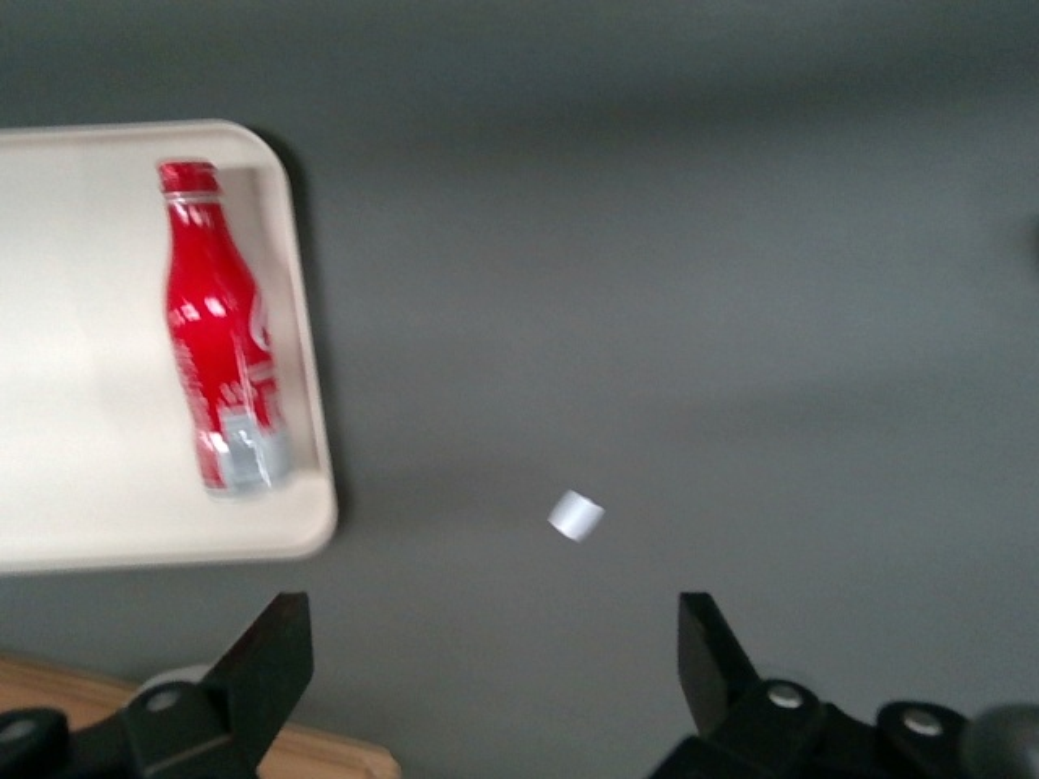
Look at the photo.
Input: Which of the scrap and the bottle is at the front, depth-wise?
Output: It looks like the bottle is nearer.
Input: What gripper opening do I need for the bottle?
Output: roughly 1.9 inches
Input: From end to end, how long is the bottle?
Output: Probably 7.2 inches.
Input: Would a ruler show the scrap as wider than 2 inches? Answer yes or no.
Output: No
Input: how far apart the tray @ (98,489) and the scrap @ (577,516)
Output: It comes to 12.5 inches.
